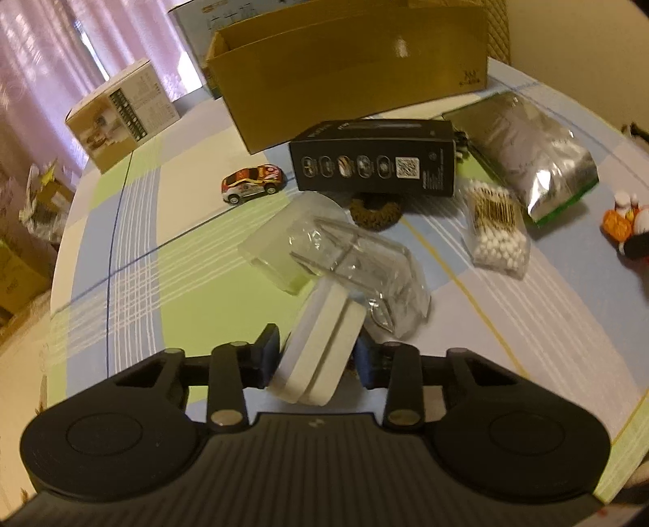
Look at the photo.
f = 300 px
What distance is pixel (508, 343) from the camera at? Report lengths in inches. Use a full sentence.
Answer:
From where the picture was taken, pixel (508, 343) is about 6.1 in away.
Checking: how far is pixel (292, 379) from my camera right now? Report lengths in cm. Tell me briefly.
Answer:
Pixel (292, 379) sits 11.1 cm from the camera.
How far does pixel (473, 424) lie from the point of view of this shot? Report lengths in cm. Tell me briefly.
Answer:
In camera coordinates, pixel (473, 424) has a depth of 5.3 cm.
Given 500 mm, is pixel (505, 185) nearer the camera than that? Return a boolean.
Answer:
True
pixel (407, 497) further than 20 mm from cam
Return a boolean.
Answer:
True
